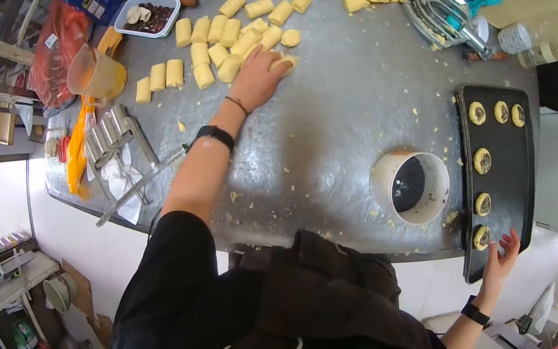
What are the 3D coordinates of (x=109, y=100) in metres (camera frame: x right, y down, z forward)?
(-0.450, -0.183, 0.501)

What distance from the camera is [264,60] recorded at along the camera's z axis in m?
0.431

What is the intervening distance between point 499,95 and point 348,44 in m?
0.530

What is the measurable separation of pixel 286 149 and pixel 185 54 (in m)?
0.334

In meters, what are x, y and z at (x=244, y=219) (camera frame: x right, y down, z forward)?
(-0.077, 0.099, 0.539)

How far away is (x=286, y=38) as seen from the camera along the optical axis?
0.458 metres

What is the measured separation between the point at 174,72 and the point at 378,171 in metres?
0.509

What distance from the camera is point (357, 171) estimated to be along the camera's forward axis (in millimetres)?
535

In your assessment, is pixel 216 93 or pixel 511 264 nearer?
pixel 511 264

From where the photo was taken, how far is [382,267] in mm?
469

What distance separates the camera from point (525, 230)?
1.751 feet

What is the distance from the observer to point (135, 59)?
50.4 centimetres

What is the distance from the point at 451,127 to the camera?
52.8 cm

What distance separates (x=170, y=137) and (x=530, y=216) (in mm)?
1189

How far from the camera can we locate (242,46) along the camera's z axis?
1.523ft

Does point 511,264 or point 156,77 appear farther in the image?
point 156,77

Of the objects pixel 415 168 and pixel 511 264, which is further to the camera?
pixel 415 168

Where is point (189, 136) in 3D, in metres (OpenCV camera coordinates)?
(-0.205, -0.085, 0.527)

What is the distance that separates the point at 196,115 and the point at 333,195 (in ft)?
1.175

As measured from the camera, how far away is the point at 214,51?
48.0 cm

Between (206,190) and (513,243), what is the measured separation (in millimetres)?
611
